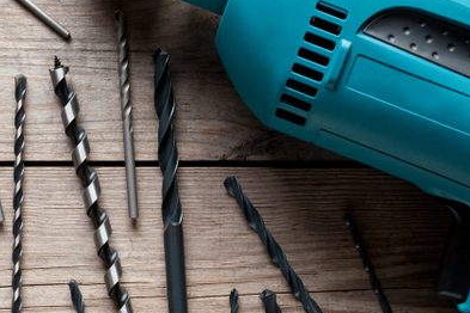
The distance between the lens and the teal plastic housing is 51.3 cm.
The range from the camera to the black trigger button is 54.9 cm.
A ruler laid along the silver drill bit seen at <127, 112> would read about 10.1 cm.
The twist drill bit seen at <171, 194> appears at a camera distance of 57.4 cm.
